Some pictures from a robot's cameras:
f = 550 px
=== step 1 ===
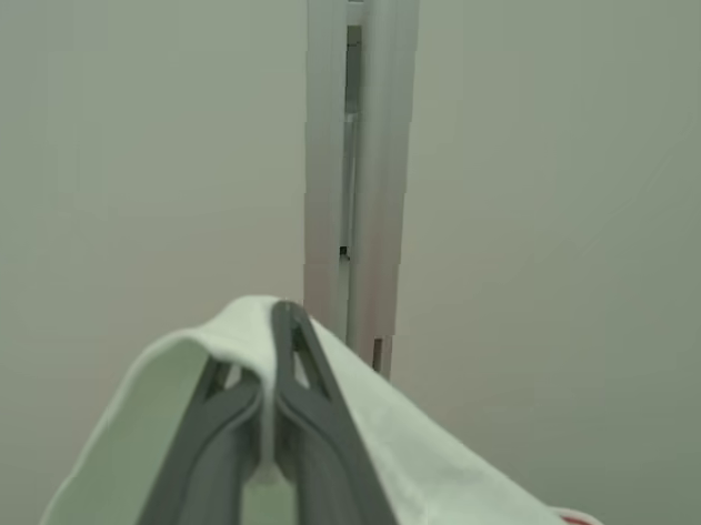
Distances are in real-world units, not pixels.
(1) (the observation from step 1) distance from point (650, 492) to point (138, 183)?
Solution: 25.1 inches
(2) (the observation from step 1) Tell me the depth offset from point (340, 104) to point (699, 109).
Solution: Roughly 6.3 inches farther from the camera.
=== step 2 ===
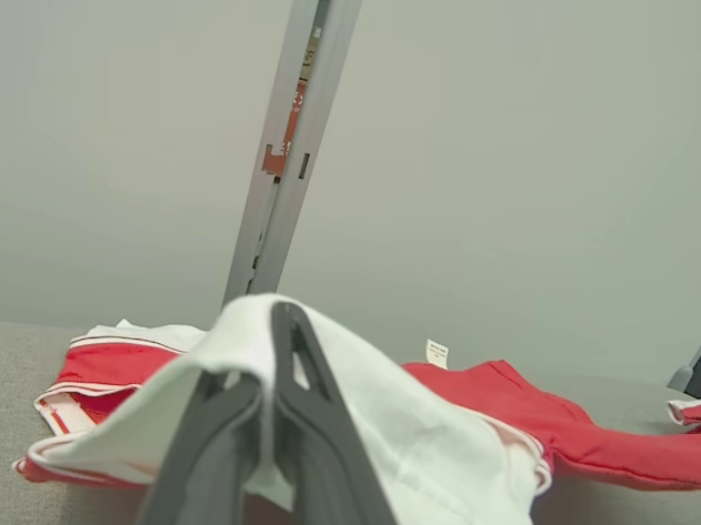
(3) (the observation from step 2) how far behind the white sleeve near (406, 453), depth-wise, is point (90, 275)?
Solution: About 21.4 inches further away.
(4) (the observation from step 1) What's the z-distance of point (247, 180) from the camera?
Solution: Estimated at 14.6 inches.
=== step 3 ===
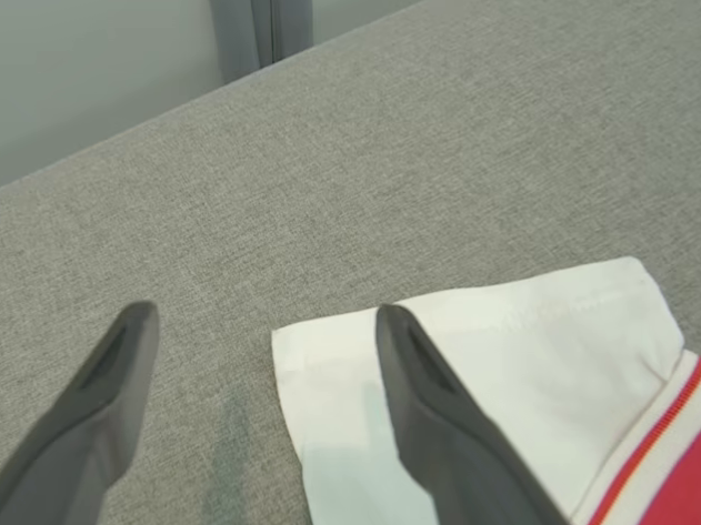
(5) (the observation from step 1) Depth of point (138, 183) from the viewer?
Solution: Looks like 13.3 inches.
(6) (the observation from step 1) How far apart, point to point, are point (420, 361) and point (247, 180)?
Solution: Straight line: 8.6 inches.
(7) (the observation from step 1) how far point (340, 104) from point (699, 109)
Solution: That's roughly 14.1 inches.
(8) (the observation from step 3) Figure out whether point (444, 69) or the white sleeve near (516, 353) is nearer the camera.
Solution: That's the white sleeve near (516, 353).
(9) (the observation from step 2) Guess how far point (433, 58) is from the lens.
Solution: It's about 29.4 inches away.
